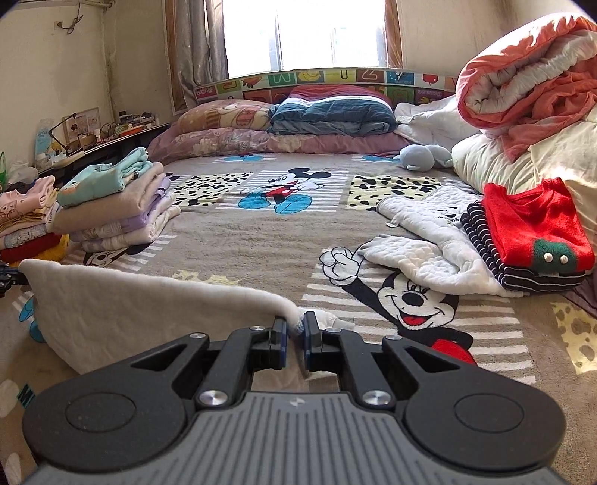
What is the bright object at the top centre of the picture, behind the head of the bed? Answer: It is a window with daylight coming through.
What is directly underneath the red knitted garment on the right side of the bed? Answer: Black-and-white striped clothing
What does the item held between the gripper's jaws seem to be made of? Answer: It seems to be made of soft, off-white fabric.
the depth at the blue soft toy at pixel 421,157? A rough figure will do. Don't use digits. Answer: seven hundred eighty-six millimetres
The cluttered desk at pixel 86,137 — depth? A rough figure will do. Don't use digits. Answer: one thousand four hundred seventy-seven millimetres
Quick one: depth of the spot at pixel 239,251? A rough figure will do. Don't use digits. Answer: four hundred sixty-seven millimetres
